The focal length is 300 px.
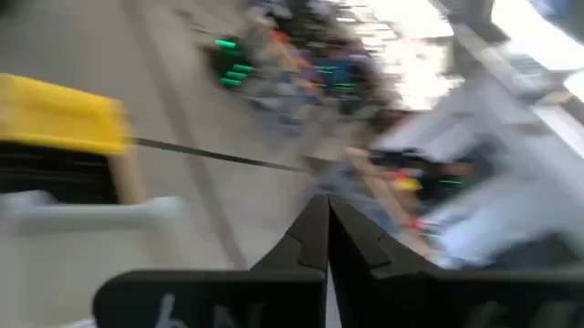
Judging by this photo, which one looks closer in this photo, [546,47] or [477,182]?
[546,47]

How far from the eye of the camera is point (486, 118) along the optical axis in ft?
12.457

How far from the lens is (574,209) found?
3.383 m

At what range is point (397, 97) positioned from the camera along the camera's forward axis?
4.262 meters

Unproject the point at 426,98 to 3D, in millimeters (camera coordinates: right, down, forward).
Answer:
(1917, -886, 4118)

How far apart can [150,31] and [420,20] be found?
3.408m

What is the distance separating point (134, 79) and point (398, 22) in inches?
136.41

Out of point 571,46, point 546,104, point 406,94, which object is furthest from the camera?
point 406,94

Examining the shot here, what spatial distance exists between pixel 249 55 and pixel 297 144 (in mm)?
1437

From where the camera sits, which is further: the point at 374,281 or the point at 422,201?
the point at 422,201

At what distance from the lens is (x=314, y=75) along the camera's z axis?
12.228 ft

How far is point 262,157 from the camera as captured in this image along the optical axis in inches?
129.52

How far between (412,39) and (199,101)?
303.4 cm

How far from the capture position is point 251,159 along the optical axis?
120.82 inches

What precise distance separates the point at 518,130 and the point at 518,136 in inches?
2.71

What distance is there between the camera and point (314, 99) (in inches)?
144.87

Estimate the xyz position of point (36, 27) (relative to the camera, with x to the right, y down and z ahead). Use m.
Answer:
(-1.646, -0.878, 1.917)

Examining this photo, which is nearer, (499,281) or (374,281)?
(499,281)

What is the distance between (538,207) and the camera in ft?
11.539

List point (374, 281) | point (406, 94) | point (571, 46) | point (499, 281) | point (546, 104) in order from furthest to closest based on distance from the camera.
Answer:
point (406, 94) > point (546, 104) > point (571, 46) > point (374, 281) > point (499, 281)

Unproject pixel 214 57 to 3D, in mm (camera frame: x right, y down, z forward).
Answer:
(-894, -1257, 3557)

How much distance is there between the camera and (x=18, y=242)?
34.2cm

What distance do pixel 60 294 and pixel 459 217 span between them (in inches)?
171.11
